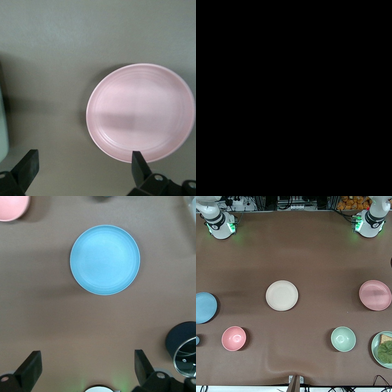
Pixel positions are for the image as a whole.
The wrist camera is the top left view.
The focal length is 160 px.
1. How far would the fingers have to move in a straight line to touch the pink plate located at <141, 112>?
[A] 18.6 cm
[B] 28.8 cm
A
